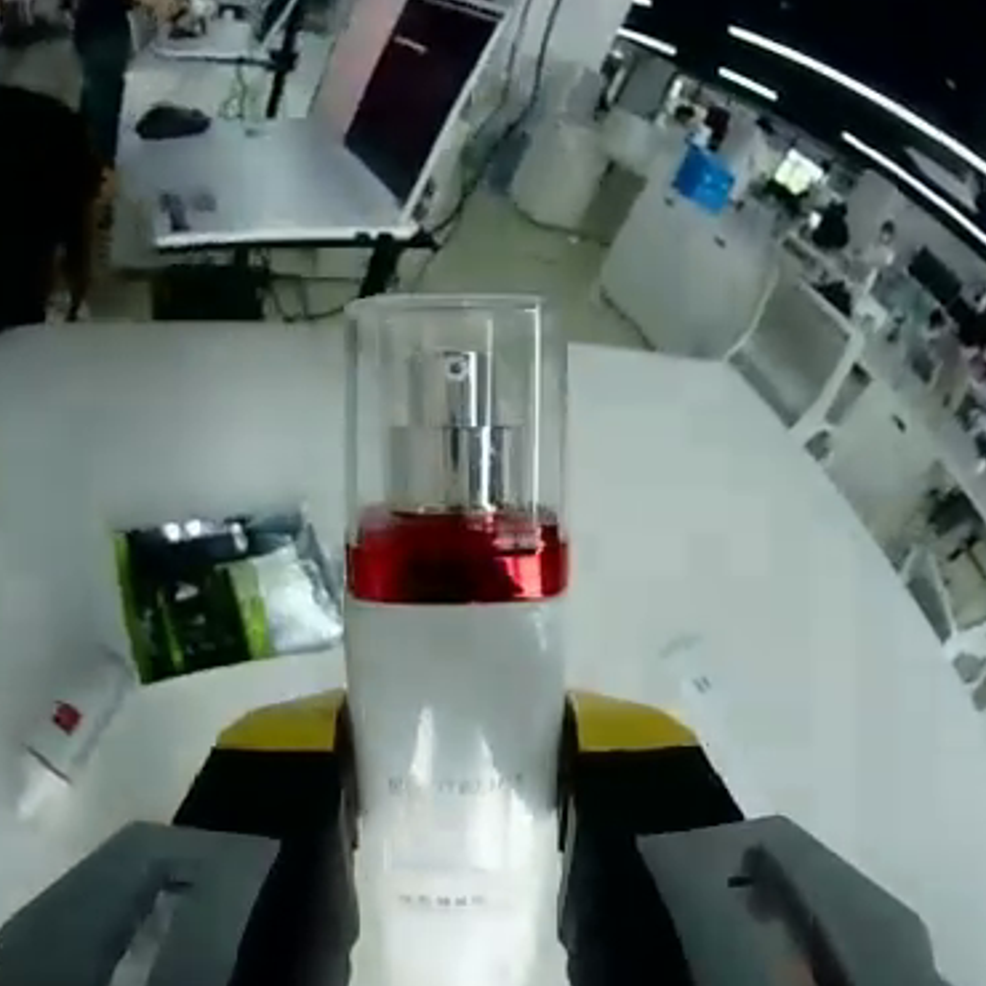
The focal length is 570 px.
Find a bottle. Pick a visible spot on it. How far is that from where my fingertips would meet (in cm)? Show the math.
Where the fingertips would meet: at (509, 681), depth ≈ 12.8 cm
Bottle: at (457, 387), depth ≈ 8.6 cm
Forward = object depth − fingertip depth = 8.6 − 12.8 = -4.2 cm
Right of the fingertips ≈ -1.2 cm
Down from the fingertips ≈ -6.5 cm
Total distance = √(forward² + right² + down²) = √((-4.2)² + (-1.2)² + (-6.5)²) = 7.8 cm
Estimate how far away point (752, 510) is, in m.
0.675
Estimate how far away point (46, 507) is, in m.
0.332
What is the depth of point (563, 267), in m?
3.100
